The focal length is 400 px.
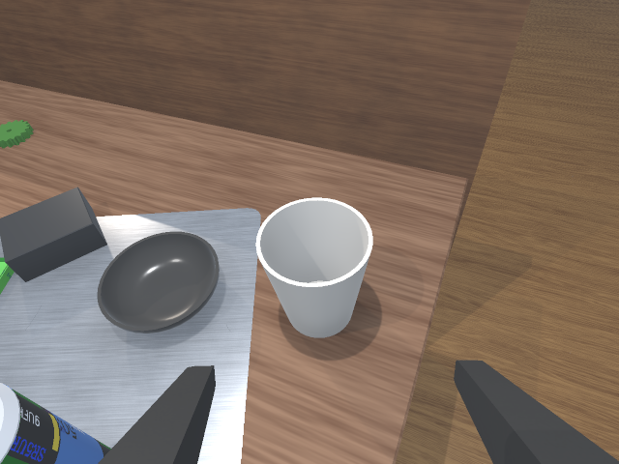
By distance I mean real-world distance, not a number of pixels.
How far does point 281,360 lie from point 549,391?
902 millimetres

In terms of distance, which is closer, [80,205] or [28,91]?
[80,205]

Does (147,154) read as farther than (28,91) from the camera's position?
No

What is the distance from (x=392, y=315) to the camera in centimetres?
34.6

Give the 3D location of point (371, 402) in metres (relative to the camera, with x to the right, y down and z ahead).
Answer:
(0.046, 0.127, 0.299)

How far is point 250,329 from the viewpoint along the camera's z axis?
1.132 ft

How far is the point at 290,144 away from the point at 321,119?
122 millimetres

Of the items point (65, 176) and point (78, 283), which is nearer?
point (78, 283)

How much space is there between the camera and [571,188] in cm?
138.8

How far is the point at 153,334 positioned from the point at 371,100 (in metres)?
0.408

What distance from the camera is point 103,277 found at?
1.166ft

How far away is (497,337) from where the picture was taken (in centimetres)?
104.7

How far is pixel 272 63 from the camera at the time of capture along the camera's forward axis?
0.578 metres

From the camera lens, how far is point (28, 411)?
7.38 inches

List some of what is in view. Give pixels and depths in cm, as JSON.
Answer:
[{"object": "bowl", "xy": [159, 282], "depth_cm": 37.9}, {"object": "gear", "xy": [14, 132], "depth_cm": 55.6}, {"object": "cup", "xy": [315, 256], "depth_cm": 34.9}, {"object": "box", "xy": [49, 234], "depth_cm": 38.8}]

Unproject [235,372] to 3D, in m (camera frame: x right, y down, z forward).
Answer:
(-0.059, 0.112, 0.320)

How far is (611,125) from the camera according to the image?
1610 mm

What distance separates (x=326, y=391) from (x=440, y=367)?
79.5 cm
